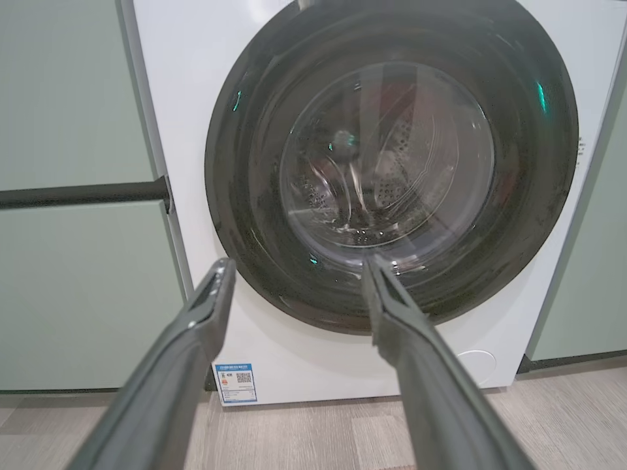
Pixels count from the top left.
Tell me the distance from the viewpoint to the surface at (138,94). 39.5 cm.
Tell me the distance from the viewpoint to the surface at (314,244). 50.2 cm.
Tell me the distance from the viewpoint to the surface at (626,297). 60.4 cm.
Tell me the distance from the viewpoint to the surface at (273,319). 54.3 cm.
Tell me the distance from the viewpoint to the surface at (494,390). 69.5 cm.
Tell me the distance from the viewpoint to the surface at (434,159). 46.4 cm.
